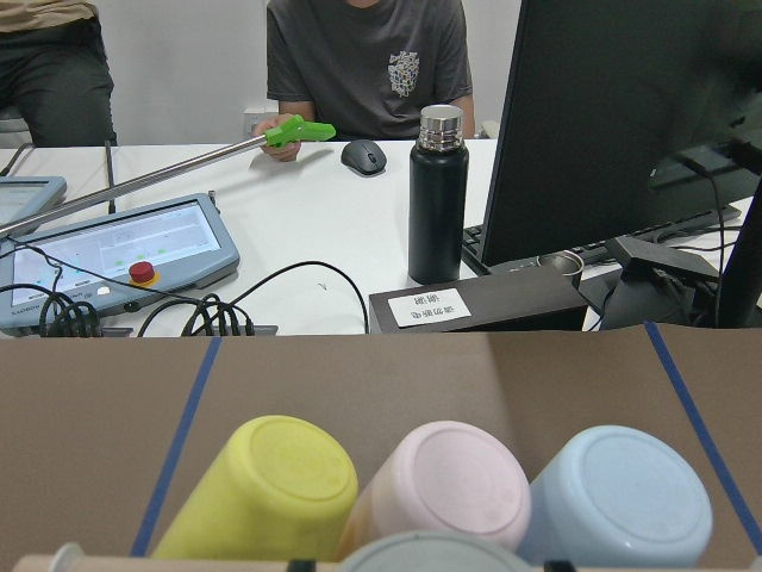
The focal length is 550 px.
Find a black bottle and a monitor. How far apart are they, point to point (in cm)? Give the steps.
Black bottle: pixel (441, 154), depth ≈ 63.2 cm
Monitor: pixel (623, 86), depth ≈ 45.8 cm
Gap across the image ≈ 13.4 cm
Depth gap = 63.2 − 45.8 = 17.4 cm
Total distance = √(gap across the image² + depth gap²) = √(13.4² + 17.4²) = 22.0 cm
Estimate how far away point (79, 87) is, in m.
1.328
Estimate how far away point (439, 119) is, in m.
0.613
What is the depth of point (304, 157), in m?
1.063
